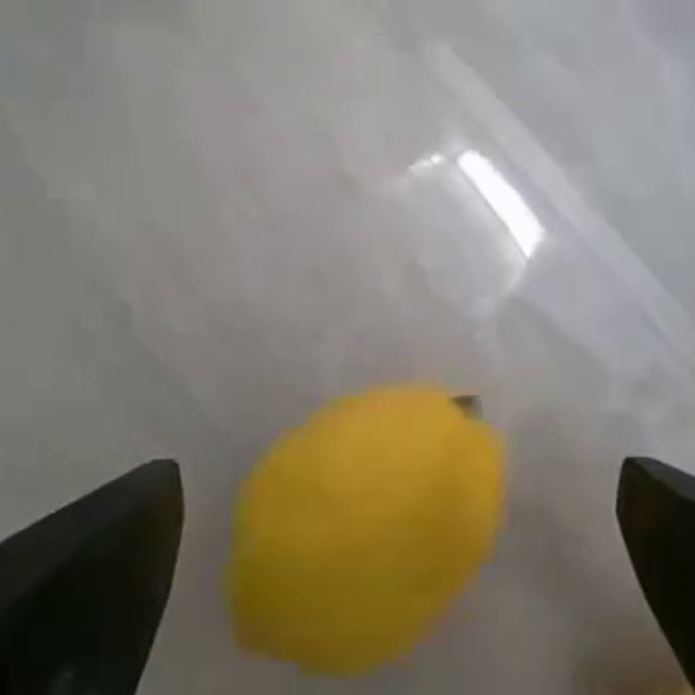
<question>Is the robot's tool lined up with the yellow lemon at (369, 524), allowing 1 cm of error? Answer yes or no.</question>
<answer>no</answer>
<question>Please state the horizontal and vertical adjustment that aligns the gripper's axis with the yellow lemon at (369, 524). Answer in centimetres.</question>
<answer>The alignment correction needed for the yellow lemon at (369, 524) in the gripper's frame is 0.4 cm to the left and 2.5 cm down.</answer>
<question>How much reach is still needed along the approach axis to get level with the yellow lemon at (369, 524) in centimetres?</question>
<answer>Ignoring sideways offset, the yellow lemon at (369, 524) is ahead of the fingertips along the gripper's axis by 2.8 cm.</answer>
